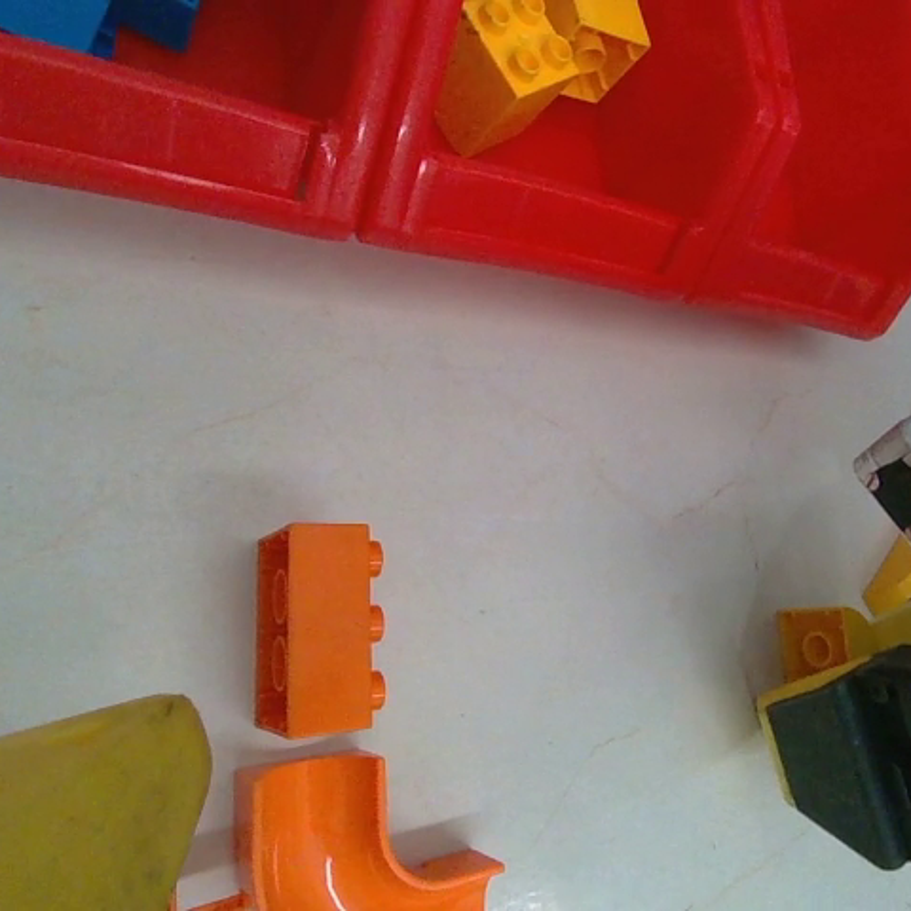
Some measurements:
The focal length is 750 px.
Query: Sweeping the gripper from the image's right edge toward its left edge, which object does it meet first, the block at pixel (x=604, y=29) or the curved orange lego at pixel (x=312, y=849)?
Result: the block
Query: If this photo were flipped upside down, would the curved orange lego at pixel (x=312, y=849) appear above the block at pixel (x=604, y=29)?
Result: yes
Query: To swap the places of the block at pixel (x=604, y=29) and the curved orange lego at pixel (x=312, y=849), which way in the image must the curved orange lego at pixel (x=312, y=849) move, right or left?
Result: right
